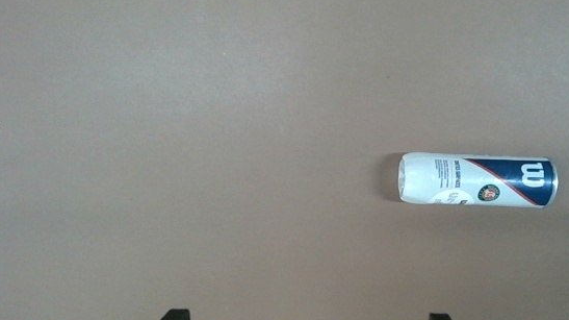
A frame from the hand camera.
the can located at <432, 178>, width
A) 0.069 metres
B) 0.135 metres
A) 0.069 metres

